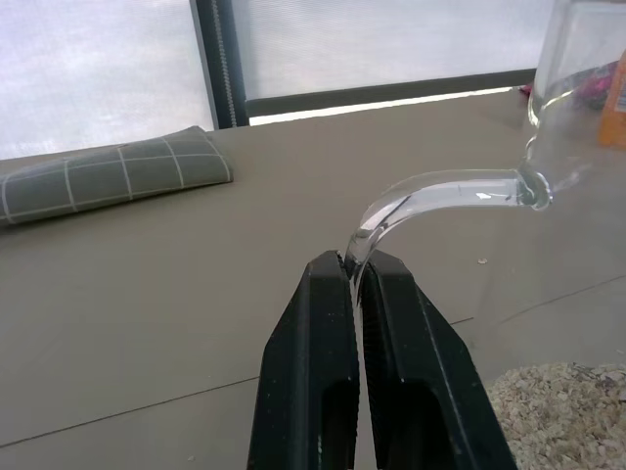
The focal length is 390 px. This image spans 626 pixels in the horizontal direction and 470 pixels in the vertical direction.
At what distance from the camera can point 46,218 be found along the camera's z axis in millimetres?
290

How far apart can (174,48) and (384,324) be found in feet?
2.139

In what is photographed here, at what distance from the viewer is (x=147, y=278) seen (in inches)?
8.57

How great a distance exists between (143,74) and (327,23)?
305 mm

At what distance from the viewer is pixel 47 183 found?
0.275 metres

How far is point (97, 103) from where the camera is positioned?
0.592 metres

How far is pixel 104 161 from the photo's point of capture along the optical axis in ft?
0.976

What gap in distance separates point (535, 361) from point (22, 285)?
0.270 meters

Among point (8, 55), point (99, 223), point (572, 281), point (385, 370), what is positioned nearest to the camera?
point (385, 370)

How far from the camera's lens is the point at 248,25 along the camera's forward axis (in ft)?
1.964

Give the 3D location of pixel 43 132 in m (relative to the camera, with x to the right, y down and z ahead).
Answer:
(-0.419, -0.162, 0.588)

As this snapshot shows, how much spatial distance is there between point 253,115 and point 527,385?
592 mm

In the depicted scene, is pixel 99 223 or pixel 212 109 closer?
pixel 99 223

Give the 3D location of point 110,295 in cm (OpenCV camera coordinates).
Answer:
(-11.0, 3.2, 20.7)

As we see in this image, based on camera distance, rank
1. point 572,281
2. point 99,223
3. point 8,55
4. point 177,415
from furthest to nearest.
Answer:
point 8,55, point 99,223, point 572,281, point 177,415

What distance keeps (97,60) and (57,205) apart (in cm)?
40.9

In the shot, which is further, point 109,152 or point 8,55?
point 8,55

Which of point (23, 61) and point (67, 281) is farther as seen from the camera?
point (23, 61)

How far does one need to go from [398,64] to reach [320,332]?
70.2 centimetres

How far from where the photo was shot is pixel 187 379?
153 millimetres

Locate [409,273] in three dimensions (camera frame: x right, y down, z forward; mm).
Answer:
(20, 8, 79)

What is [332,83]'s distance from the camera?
66.2 centimetres

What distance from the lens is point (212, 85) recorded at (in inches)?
24.52
